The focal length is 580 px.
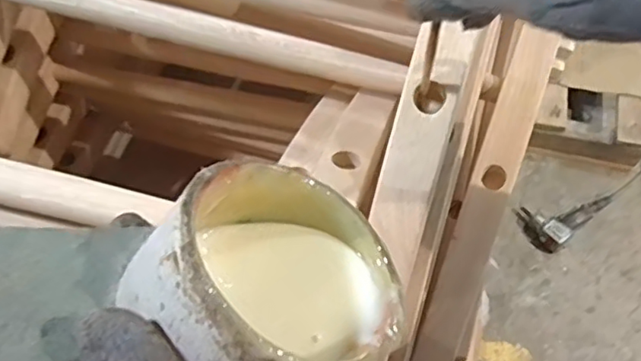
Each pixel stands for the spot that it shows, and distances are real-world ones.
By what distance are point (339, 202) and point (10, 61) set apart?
44.8 centimetres

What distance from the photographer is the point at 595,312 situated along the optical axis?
1.32m

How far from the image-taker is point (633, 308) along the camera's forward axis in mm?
1311

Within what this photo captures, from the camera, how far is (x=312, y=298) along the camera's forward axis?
0.686ft

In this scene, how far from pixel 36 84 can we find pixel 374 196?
0.41 meters

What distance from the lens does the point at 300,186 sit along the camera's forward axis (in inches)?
8.59

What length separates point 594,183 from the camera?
159.7 centimetres

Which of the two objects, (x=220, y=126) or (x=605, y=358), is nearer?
(x=220, y=126)

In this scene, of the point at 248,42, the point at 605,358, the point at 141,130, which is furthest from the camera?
the point at 605,358

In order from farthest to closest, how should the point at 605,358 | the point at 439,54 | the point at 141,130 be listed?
the point at 605,358
the point at 141,130
the point at 439,54

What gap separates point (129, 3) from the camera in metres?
0.47

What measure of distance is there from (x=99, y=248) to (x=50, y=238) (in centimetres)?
1.5

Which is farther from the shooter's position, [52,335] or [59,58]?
[59,58]

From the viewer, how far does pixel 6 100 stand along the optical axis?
56.3 cm

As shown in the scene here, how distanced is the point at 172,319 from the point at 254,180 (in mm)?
59

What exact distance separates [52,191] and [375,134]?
7.41 inches

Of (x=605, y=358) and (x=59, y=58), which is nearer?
(x=59, y=58)

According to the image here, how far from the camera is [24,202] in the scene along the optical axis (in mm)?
345

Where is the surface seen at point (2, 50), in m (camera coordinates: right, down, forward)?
(-0.260, -0.104, 0.557)

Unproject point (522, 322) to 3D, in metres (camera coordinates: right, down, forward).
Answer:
(0.487, 0.339, 1.317)

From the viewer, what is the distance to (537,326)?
1.31m

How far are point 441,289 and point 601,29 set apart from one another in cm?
25.4

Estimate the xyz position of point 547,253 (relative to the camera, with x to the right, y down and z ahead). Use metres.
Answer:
(0.580, 0.184, 1.409)
